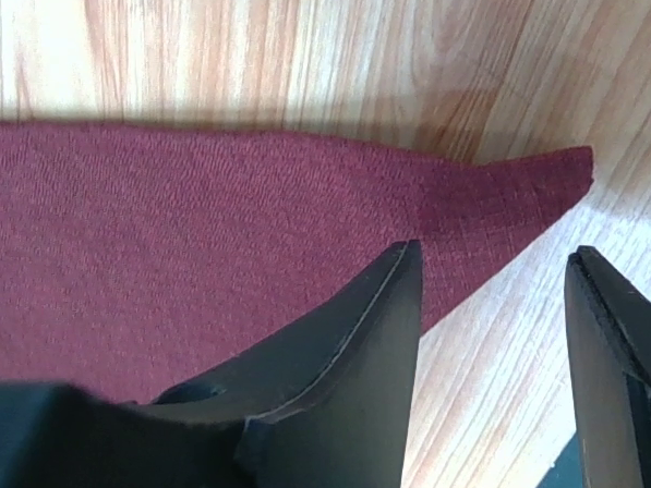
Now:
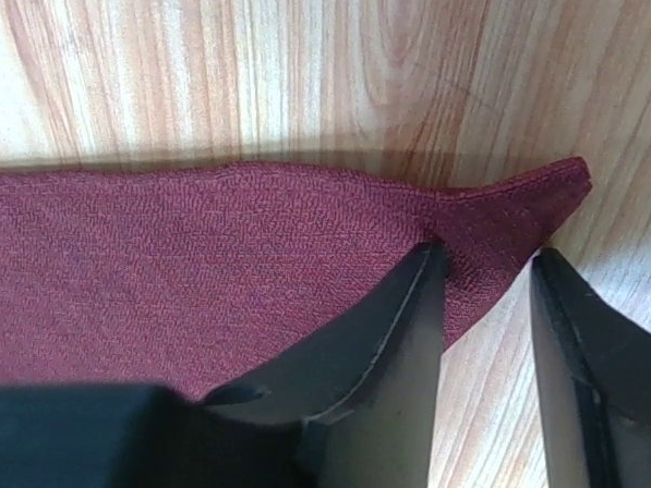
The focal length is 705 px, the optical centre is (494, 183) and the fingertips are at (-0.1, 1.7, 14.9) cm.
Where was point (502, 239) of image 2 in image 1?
[511, 216]
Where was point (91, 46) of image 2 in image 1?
[158, 10]
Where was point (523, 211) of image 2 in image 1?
[535, 192]
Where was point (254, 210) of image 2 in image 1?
[278, 177]
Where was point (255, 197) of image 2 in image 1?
[282, 165]
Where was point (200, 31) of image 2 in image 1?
[266, 5]
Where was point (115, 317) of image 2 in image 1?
[124, 271]
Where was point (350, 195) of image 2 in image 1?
[373, 168]
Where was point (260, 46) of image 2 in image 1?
[320, 24]
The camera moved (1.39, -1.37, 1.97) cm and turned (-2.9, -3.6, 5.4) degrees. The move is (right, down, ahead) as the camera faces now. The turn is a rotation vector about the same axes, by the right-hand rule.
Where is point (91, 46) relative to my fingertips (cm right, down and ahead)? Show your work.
Match in image 1: (158, 10)
Lens distortion: small
Without the rotation = (158, 10) rotated by (2.9, 3.6, -5.4) degrees = (191, 7)
Disparity in x = 191 − 91 = 100 px
Pixels from centre = 191 − 494 = -303 px
Depth = (focal length × move right − pixels from centre × move ahead) ÷ disparity = (705 × 1.39 − (-303) × 1.97) ÷ 100 = (979.95 − (-596.91)) ÷ 100 = 1576.86 ÷ 100 = 15.8 cm
Right of the camera = (x − centre x) × depth ÷ focal length = (91 − 494) × 15.8 ÷ 705 = -9.0 cm
Down from the camera = (y − centre y) × depth ÷ focal length = (46 − 183) × 15.8 ÷ 705 = -3.1 cm
Offset = (right, down, depth) − fingertips = (-9.0, -3.1, 15.8) − (-0.1, 1.7, 14.9) = (-8.9, -4.8, 0.9) cm
Between the fingers? no
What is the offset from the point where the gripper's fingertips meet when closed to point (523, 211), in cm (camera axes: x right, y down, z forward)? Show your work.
Match in image 1: (535, 192)
Lens distortion: small
Without the rotation = (535, 192) rotated by (2.9, 3.6, -5.4) degrees = (579, 150)
Disparity in y = 150 − 211 = -61 px
Pixels from centre = 150 − 183 = -33 px
Depth = (focal length × move down − pixels from centre × move ahead) ÷ disparity = (705 × (-1.37) − (-33) × 1.97) ÷ (-61) = (-965.85 − (-65.01)) ÷ (-61) = -900.84 ÷ (-61) = 14.8 cm
Right of the camera = (x − centre x) × depth ÷ focal length = (523 − 494) × 14.8 ÷ 705 = 0.6 cm
Down from the camera = (y − centre y) × depth ÷ focal length = (211 − 183) × 14.8 ÷ 705 = 0.6 cm
Offset = (right, down, depth) − fingertips = (0.6, 0.6, 14.8) − (-0.1, 1.7, 14.9) = (0.7, -1.1, -0.1) cm
Between the fingers? maybe
